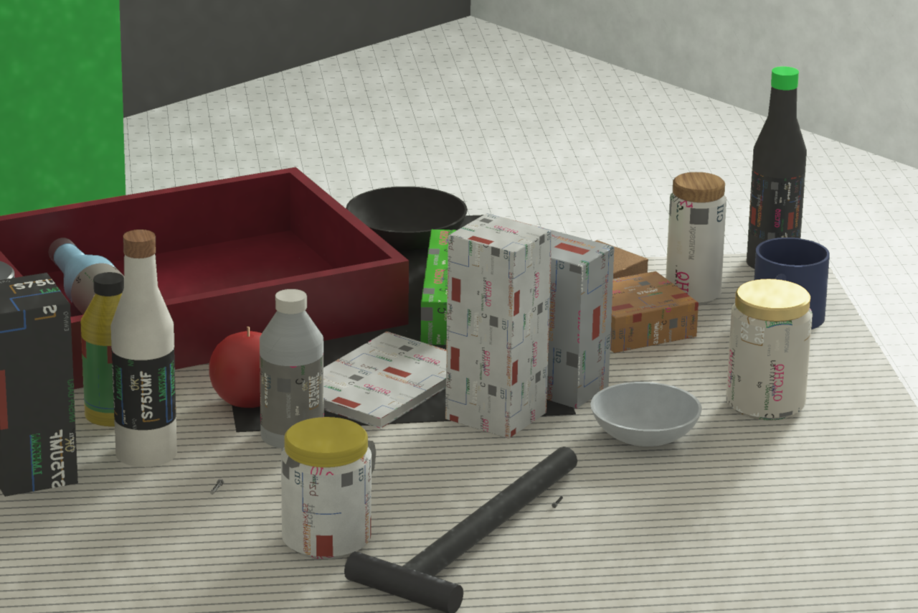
Operator: Next, the distance between the box @ [650, 312] and the book @ [384, 379]. Reply in plain English.
Robot: The actual distance between the box @ [650, 312] and the book @ [384, 379] is close to 0.30 metres.
Operator: Next, the distance between the hammer @ [457, 541] and the bottle @ [777, 168]. Reply in plain English.
Robot: The actual distance between the hammer @ [457, 541] and the bottle @ [777, 168] is close to 0.77 metres.
Operator: Next, the distance between the point at [745, 303] and the point at [61, 316]. Reply in plain English.
Robot: The actual distance between the point at [745, 303] and the point at [61, 316] is close to 0.68 metres.
Operator: Next, the distance between the point at [67, 167] and the point at [338, 237]. Reply in plain English.
Robot: The actual distance between the point at [67, 167] and the point at [338, 237] is close to 2.29 metres.
